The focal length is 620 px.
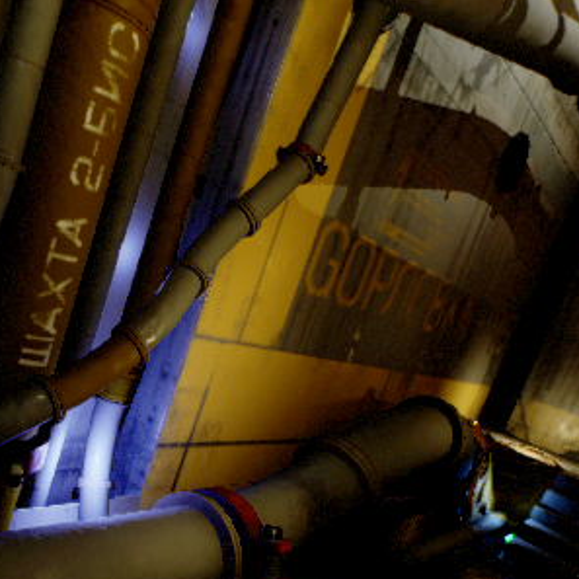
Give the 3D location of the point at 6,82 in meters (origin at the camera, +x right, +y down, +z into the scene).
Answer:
(-1.50, -1.08, 3.25)

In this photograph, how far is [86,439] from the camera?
490cm

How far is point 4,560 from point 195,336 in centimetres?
272

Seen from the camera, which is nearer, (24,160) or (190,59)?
(24,160)

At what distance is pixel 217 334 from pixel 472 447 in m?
4.96

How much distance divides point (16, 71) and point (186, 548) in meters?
3.16

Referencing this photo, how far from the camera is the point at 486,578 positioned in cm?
789

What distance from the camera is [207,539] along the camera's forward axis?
4.35 metres

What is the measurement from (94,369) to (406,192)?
5.00 metres

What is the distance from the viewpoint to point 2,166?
3281 mm

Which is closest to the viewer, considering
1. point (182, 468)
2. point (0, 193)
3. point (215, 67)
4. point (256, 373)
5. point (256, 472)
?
point (0, 193)

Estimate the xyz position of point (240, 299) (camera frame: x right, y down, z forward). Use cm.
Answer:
(-48, 12, 578)

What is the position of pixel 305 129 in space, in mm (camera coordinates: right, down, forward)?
(71, -1246, 5364)

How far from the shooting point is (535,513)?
9668 millimetres

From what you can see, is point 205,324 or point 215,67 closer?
point 215,67

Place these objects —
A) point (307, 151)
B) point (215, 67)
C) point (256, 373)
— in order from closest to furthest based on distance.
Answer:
1. point (215, 67)
2. point (307, 151)
3. point (256, 373)

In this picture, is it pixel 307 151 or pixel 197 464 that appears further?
pixel 197 464

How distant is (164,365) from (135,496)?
1221 millimetres

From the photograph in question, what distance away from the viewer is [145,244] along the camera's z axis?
4905 millimetres

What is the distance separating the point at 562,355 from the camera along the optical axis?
1300 cm

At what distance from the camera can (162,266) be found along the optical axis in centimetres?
490

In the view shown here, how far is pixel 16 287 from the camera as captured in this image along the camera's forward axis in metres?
3.60

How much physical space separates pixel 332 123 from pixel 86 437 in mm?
3368
